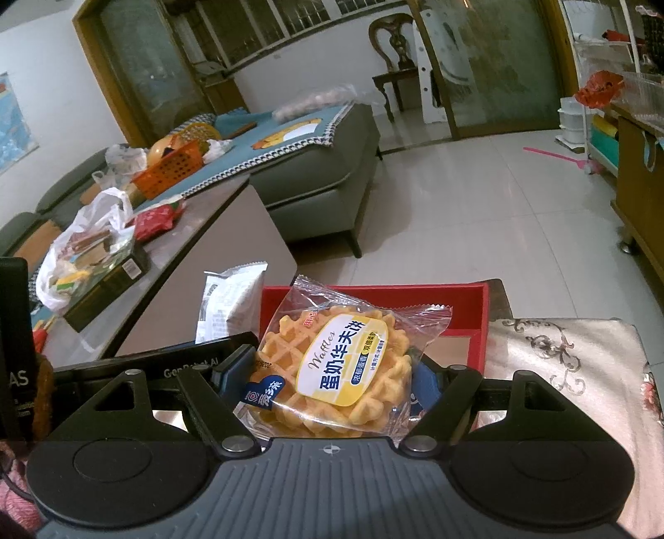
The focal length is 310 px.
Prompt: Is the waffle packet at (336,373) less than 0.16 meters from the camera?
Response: Yep.

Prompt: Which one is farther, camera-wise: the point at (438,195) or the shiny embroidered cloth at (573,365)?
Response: The point at (438,195).

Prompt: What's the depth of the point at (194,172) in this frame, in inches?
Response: About 39.9 inches.

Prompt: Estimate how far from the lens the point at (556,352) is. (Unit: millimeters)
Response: About 249 millimeters.

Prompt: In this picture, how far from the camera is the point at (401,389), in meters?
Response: About 0.108 meters.

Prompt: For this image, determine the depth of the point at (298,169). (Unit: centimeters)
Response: About 75.0 centimeters.

